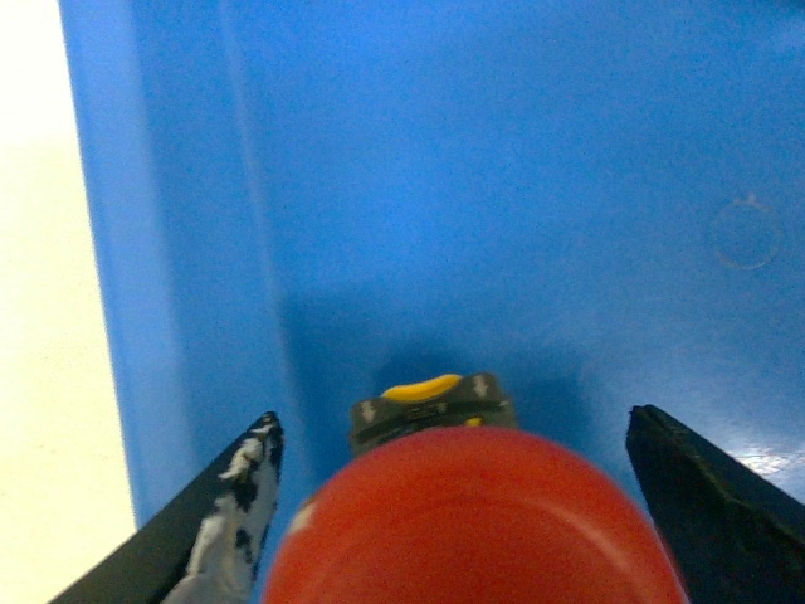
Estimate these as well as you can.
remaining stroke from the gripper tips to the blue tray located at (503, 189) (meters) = 0.04
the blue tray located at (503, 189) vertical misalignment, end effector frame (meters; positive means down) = -0.04
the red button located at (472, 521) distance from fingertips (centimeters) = 4
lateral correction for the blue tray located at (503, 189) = right
